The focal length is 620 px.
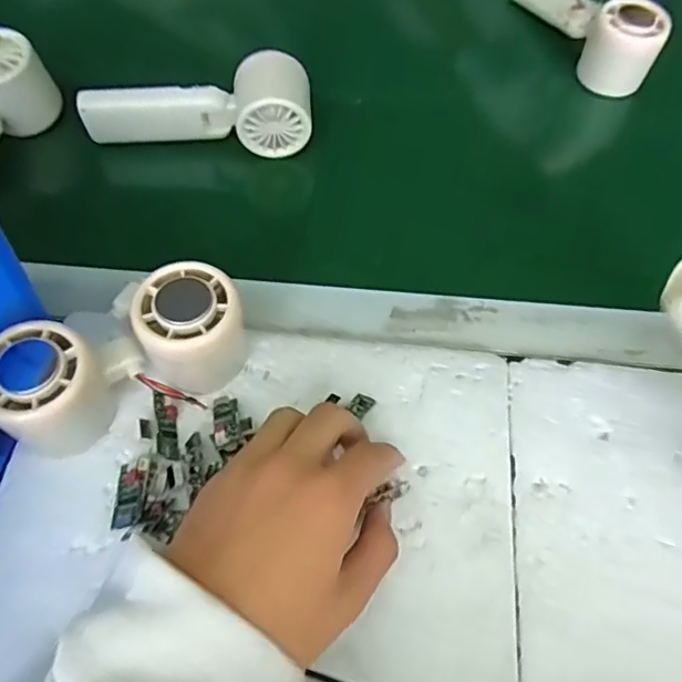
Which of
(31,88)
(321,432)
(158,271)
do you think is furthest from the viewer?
(31,88)

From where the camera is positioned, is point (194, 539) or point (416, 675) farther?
point (416, 675)

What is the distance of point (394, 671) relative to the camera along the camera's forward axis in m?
0.290

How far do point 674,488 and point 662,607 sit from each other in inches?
2.49

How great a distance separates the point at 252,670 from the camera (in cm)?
21.9

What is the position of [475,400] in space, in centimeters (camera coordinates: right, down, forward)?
(7.8, 3.4, 36.0)

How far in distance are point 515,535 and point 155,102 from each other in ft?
1.218

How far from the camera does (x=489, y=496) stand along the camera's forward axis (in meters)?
0.332

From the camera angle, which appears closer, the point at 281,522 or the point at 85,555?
the point at 281,522

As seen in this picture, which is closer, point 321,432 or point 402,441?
point 321,432

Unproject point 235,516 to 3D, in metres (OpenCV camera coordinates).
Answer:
(-0.042, 0.069, 0.243)

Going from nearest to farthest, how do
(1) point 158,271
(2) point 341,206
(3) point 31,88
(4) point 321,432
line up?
(4) point 321,432, (1) point 158,271, (3) point 31,88, (2) point 341,206

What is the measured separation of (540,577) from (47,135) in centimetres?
47.0

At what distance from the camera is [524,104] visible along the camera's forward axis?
0.686 meters

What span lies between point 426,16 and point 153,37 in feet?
1.111

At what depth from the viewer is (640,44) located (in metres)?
0.481

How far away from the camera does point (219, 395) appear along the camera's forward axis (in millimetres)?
358

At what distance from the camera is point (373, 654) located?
0.954 feet

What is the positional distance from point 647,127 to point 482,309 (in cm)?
55.4

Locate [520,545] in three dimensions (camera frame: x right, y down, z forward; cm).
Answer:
(9.3, 10.6, 32.1)

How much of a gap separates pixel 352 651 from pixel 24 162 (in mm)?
422

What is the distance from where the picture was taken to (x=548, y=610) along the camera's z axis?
306mm

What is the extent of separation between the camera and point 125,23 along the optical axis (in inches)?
28.96
